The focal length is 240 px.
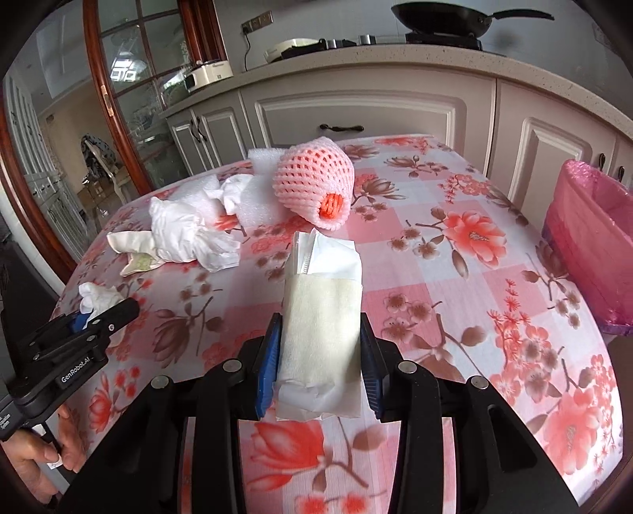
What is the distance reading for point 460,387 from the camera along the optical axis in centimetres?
6.7

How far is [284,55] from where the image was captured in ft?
2.100

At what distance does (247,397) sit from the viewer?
0.216ft

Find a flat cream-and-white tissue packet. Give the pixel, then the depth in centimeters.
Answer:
[322, 316], 10.7 centimeters

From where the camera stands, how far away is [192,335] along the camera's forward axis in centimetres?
18.5

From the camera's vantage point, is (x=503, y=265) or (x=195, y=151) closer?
(x=503, y=265)

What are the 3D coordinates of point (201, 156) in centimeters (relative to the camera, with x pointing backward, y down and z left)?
(-105.1, -52.9, 58.8)

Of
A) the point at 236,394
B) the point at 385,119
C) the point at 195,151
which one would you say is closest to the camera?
the point at 236,394

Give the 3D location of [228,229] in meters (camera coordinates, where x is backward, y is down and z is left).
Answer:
(-0.287, -0.040, 0.112)

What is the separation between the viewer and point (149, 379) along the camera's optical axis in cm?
15.8

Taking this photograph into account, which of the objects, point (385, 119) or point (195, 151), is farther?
point (195, 151)

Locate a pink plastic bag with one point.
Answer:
[589, 245]

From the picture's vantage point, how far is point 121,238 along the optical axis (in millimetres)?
236

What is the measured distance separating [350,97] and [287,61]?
19.0cm

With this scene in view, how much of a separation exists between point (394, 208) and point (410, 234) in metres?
0.047

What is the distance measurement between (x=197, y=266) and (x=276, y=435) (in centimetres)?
19.5

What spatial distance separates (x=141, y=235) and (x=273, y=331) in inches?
9.64

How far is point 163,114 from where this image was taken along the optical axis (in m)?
0.954

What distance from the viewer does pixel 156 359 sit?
0.171 m
